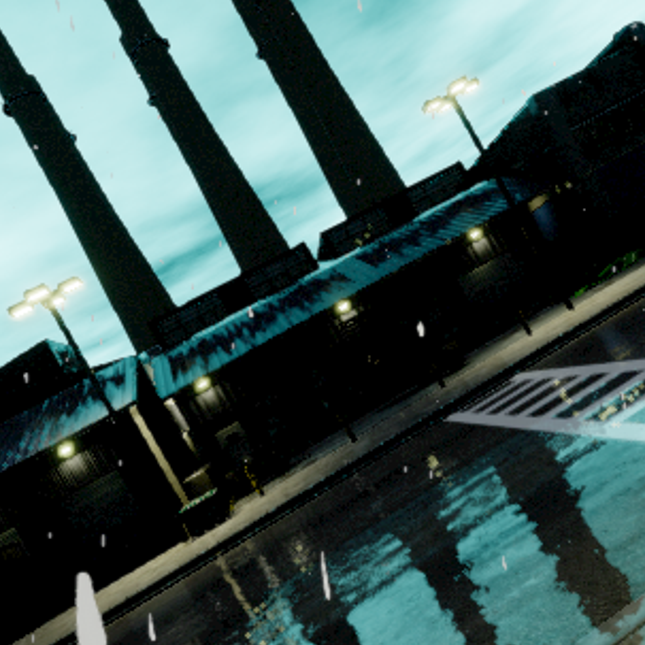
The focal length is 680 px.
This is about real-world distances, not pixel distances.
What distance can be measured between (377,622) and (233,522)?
47.7ft

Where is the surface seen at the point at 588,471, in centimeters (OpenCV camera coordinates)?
(378, 211, 913)

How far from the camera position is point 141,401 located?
33575mm

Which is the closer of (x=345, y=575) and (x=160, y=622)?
(x=345, y=575)

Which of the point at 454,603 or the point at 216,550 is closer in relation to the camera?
the point at 454,603

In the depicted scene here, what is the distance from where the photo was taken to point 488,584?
7.57 m

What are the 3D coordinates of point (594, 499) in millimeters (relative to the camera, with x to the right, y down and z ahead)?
(3436, 2225, 8095)

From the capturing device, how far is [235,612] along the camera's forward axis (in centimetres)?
1275

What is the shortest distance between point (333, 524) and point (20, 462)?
16.6 meters

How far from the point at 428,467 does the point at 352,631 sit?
270 inches

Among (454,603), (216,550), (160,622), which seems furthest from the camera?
(216,550)

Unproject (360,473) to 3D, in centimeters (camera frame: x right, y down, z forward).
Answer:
(122, 436, 1929)

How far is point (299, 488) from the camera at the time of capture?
69.8 feet

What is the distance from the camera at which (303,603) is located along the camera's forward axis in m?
10.9

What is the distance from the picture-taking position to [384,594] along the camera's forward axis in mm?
9163

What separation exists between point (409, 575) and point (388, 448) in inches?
435

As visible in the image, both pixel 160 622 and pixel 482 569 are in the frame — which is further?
pixel 160 622

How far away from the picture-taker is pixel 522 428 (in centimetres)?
1358

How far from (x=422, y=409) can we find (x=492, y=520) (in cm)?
1330

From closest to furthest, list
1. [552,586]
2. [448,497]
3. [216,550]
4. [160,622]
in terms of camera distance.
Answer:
[552,586] < [448,497] < [160,622] < [216,550]

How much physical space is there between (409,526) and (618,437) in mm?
3867

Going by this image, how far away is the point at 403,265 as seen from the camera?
116 ft

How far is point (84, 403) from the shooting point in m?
30.2
